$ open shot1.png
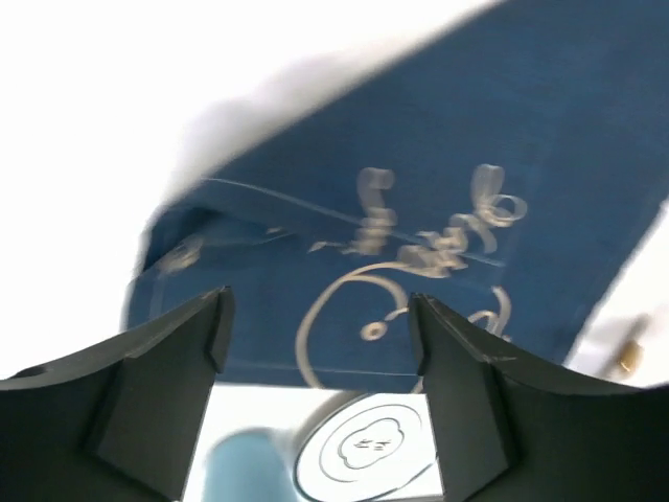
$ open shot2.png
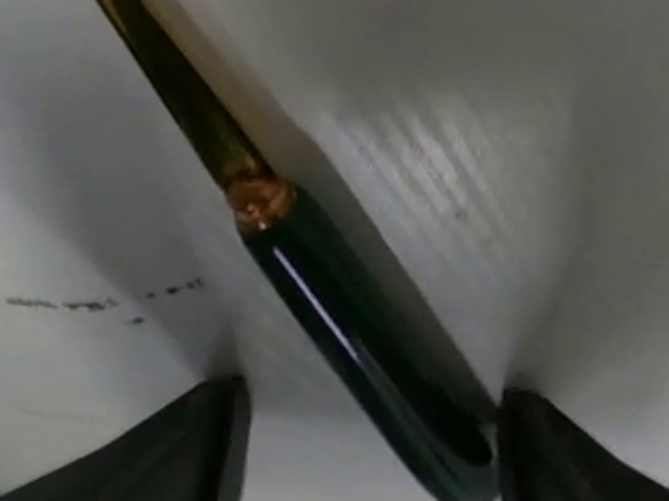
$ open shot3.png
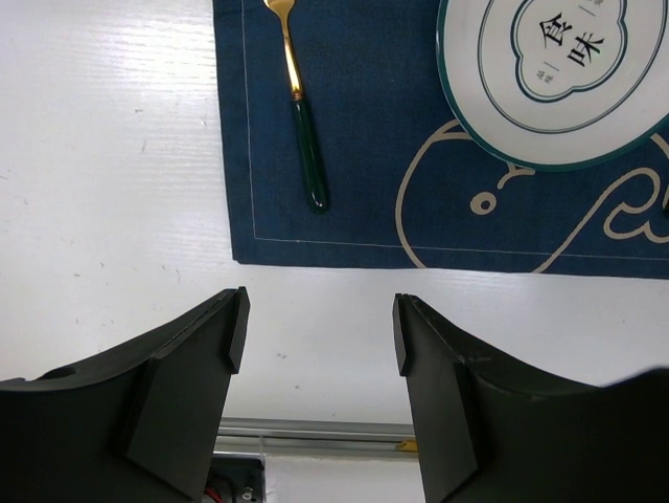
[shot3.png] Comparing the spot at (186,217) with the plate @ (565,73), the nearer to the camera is the plate @ (565,73).
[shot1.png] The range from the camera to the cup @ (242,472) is 33.0 cm.
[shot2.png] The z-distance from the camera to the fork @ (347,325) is 12.0 cm.
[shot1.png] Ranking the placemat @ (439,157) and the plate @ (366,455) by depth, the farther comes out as the plate.
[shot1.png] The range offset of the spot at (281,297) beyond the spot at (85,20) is 11.3 cm.
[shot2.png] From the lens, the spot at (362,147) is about 10.4 cm away.
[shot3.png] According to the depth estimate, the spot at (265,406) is 41.4 cm from the camera.
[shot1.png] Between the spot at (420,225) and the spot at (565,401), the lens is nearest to the spot at (565,401).
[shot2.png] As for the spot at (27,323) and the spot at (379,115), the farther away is the spot at (27,323).
